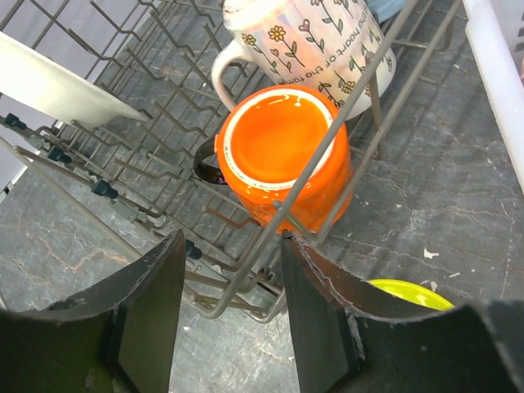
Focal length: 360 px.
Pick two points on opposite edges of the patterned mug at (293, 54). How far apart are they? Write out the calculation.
Real span ≈ 10.9 cm
Endpoints: (219, 54), (364, 54)
Span in the image = 364 − 219 = 145 px
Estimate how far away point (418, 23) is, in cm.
34.7
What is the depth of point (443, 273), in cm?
27.4
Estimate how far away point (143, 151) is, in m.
0.435
